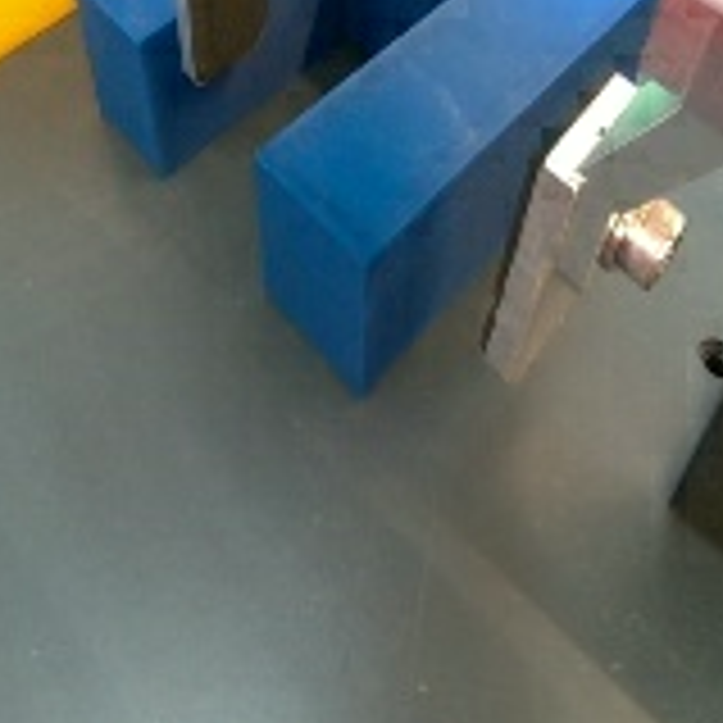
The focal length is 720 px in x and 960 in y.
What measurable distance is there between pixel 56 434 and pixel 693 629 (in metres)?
0.120

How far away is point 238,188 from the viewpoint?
6.80 inches

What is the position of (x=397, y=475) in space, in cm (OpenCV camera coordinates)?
(0.7, 1.6, 13.7)

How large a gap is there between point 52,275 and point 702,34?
133mm

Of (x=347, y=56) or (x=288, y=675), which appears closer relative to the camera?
(x=288, y=675)

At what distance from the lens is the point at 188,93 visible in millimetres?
167

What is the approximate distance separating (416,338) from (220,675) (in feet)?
0.212

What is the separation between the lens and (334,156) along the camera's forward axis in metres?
0.134

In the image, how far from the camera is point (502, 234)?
0.534 feet

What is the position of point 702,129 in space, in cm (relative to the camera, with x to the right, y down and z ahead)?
(4.5, -2.3, 9.7)

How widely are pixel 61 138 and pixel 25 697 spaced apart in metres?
0.110

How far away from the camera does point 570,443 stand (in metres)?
0.142

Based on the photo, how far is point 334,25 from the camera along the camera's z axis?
7.70 inches

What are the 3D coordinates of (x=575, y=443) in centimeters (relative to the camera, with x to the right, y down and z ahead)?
(4.1, 1.2, 14.2)

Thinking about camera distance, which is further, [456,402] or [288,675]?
[456,402]

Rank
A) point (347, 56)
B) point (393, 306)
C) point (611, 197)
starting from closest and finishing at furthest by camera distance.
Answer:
1. point (611, 197)
2. point (393, 306)
3. point (347, 56)

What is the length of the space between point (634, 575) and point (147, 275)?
109 mm

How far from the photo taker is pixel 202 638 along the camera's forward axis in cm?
12.1

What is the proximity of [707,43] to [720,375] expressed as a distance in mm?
76

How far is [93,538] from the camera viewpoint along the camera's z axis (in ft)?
0.423

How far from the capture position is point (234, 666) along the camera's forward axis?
4.71 inches

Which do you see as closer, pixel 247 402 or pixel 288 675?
pixel 288 675

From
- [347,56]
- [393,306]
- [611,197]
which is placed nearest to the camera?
[611,197]
